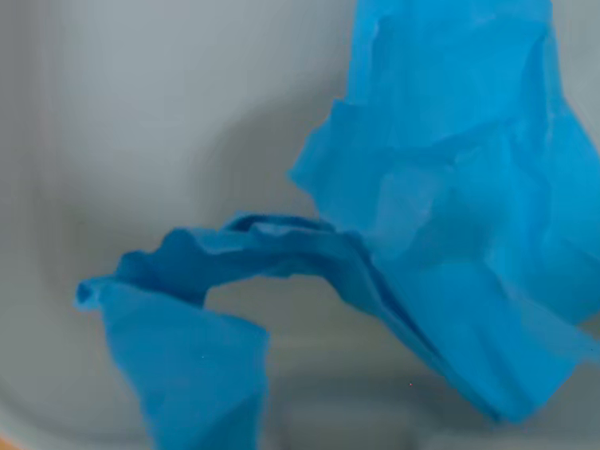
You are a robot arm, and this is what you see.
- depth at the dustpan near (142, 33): 101 mm
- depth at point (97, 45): 101 mm
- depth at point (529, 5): 89 mm
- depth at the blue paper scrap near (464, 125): 91 mm
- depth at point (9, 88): 100 mm
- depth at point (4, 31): 98 mm
